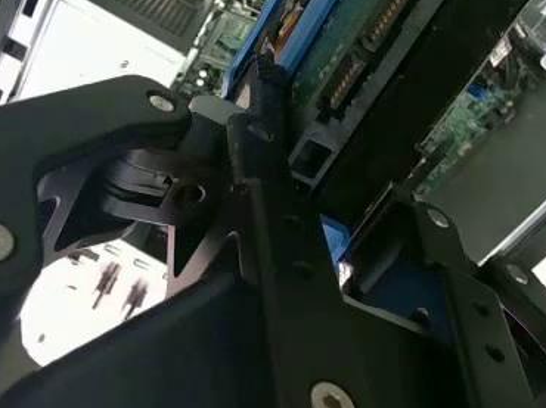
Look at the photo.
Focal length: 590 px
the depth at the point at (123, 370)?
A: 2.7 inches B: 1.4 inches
A

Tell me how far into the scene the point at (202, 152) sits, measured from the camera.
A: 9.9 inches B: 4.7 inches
B

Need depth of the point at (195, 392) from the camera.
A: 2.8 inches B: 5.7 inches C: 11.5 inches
A

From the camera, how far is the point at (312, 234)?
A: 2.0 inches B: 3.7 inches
B

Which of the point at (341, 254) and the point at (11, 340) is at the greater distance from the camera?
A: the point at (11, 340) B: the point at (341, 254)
B

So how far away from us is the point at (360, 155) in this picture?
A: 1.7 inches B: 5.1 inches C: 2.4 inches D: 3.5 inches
B

